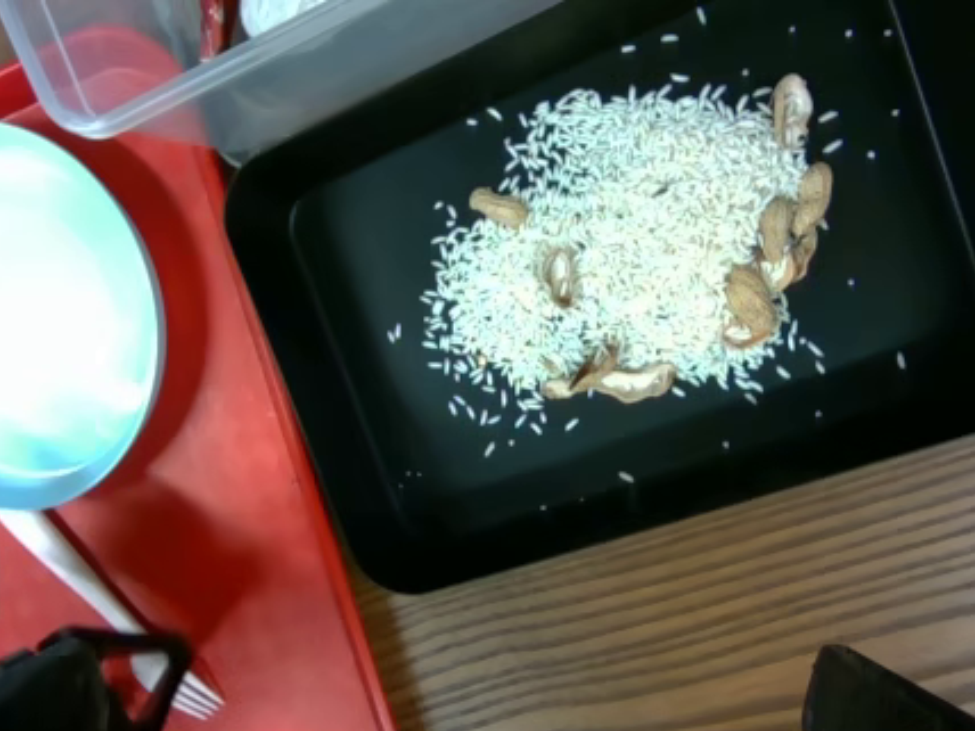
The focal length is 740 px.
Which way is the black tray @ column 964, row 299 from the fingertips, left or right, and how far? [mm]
right: 187 mm

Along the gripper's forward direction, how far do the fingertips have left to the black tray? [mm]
192 mm

